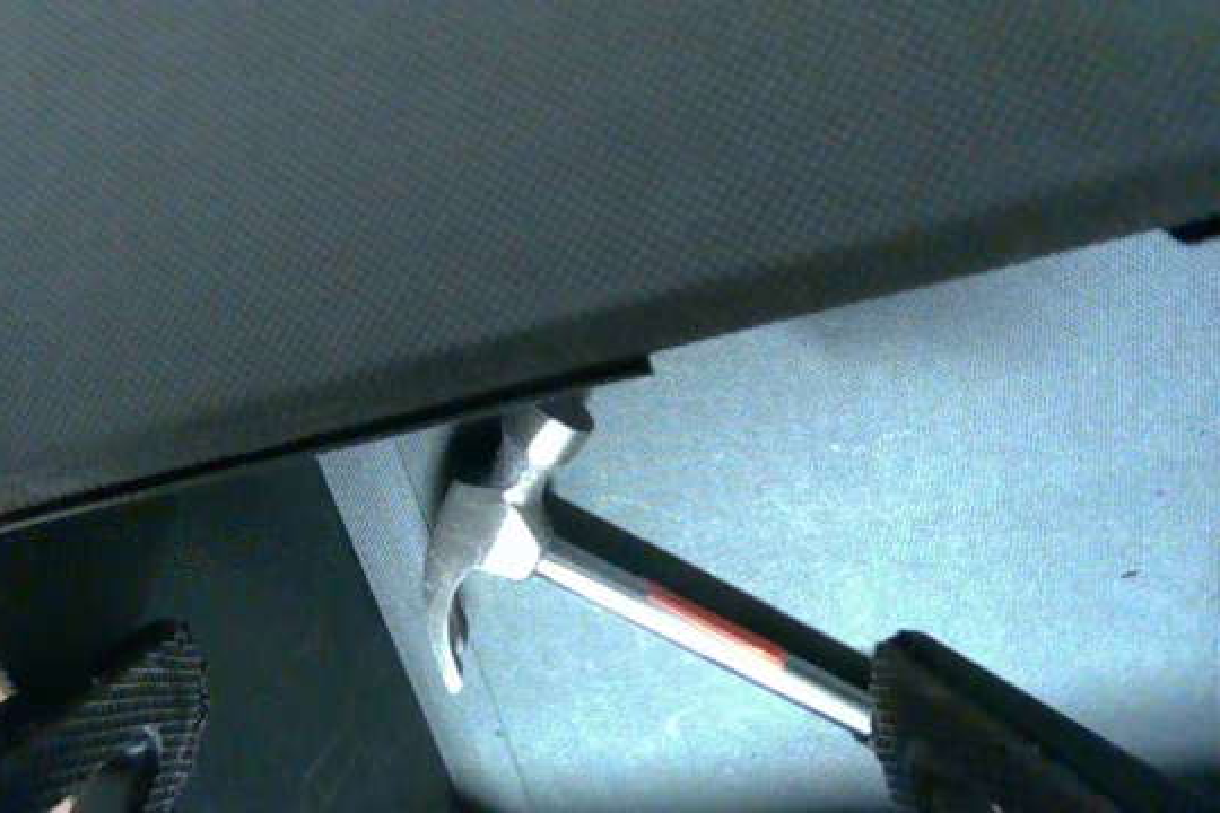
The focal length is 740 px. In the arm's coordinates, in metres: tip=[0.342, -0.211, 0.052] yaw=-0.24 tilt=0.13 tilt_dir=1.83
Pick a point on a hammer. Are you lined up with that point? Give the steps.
Hammer: at (493, 538)
Spot straight below the gripper: (554, 481)
Error right in the image ≈ -0.012 m
Error up in the image ≈ -0.013 m
Image right, in the arm's axes = (cos(yaw), sin(yaw)) = (cos(-0.24), sin(-0.24)) = (0.971, -0.238)
Image up, in the arm's axes = (-sin(yaw), cos(yaw)) = (0.238, 0.971)
Move = error right * image right + error up * image up = -0.012 * (0.971, -0.238) + (-0.013) * (0.238, 0.971) = (-0.015, -0.010) m
Goal = tip + move = (0.342, -0.211) + (-0.015, -0.010) = (0.327, -0.221) m
Length of the move = sqrt((-0.015)^2 + (-0.010)^2) = 0.018 m
Lined up (within 0.02 m)? 0.018 < 0.02, so yes
